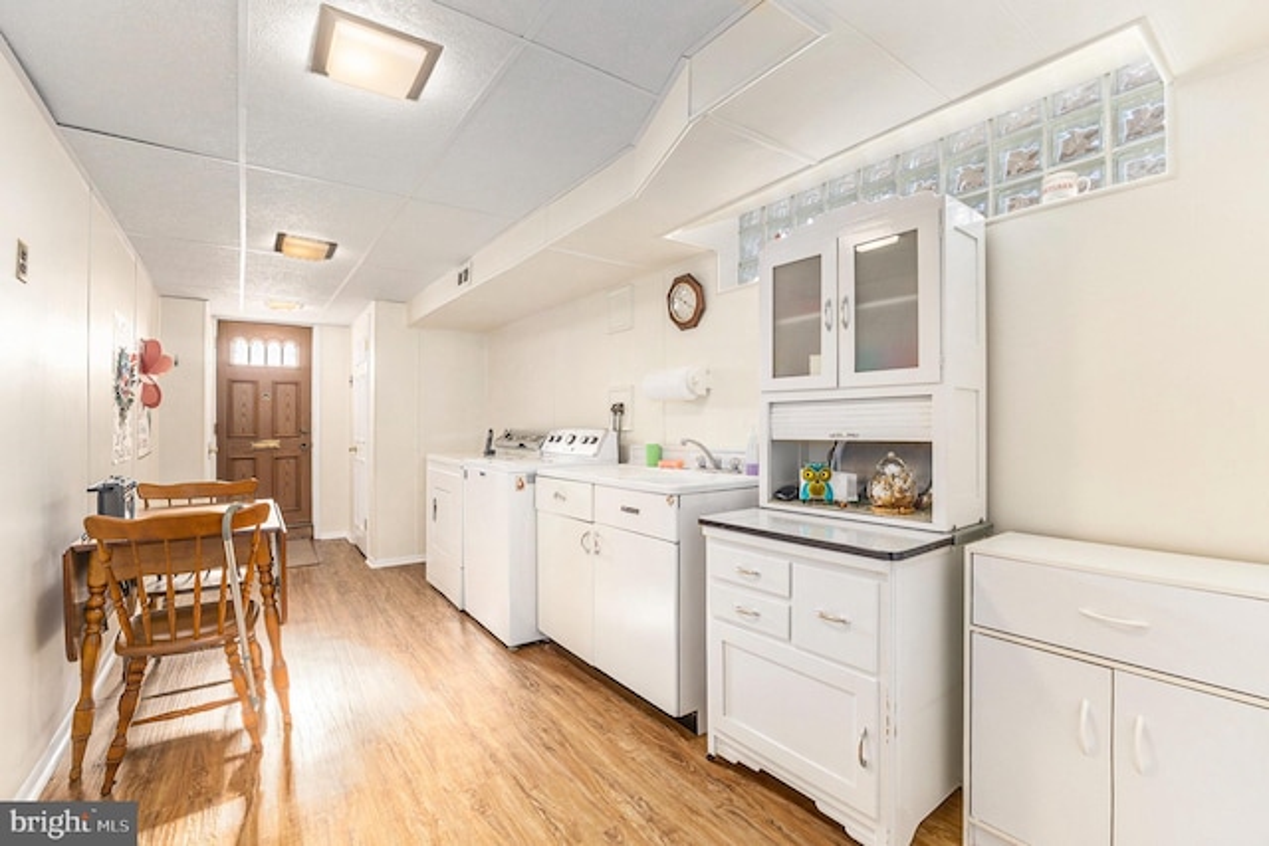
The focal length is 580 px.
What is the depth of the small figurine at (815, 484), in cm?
230.5
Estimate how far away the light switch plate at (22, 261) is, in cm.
182.3
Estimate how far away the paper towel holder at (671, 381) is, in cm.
305.9
